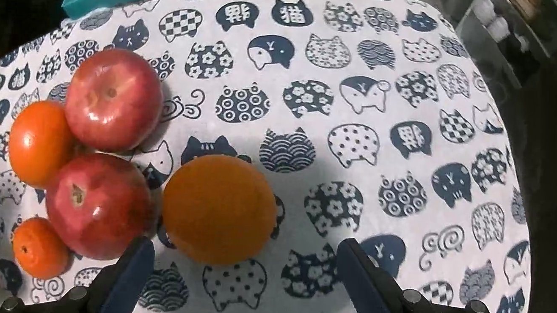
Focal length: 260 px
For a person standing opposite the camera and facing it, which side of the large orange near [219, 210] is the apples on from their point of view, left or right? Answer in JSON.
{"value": "right"}
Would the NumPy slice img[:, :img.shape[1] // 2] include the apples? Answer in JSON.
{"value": "yes"}
